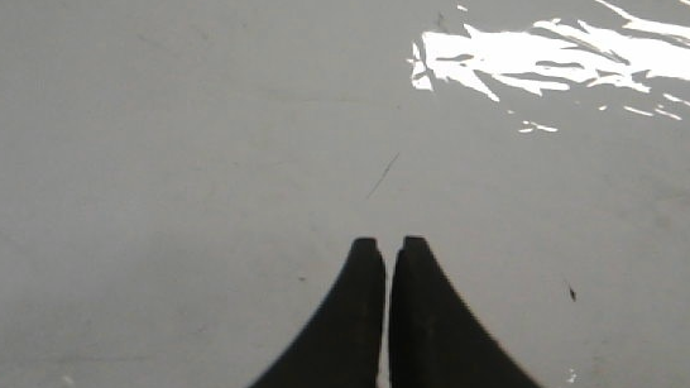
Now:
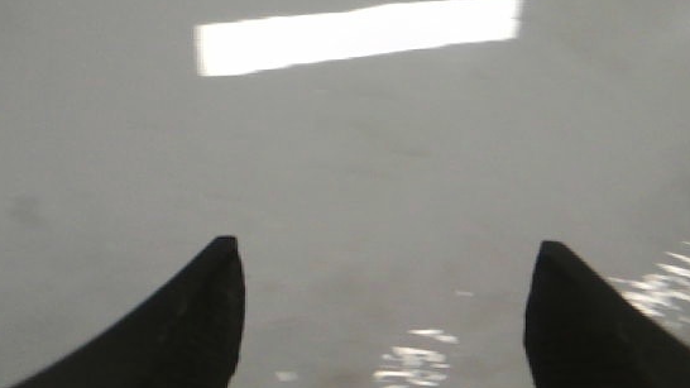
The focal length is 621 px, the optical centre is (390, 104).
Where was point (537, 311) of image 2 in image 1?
on the gripper
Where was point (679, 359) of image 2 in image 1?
on the gripper
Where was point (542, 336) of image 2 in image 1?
on the gripper
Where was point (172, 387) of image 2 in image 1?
on the gripper
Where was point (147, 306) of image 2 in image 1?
on the gripper
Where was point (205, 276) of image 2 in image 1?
on the gripper
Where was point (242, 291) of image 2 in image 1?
on the gripper
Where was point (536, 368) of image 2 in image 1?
on the gripper
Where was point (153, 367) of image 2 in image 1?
on the gripper
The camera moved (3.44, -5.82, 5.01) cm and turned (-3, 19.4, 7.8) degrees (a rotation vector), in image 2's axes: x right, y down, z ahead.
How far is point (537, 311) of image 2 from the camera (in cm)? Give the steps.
Match in image 1: it moves with the camera, so can't triangulate
Estimated depth ≈ 10.4 cm
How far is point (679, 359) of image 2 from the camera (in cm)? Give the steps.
Match in image 1: it moves with the camera, so can't triangulate
Estimated depth ≈ 7.8 cm
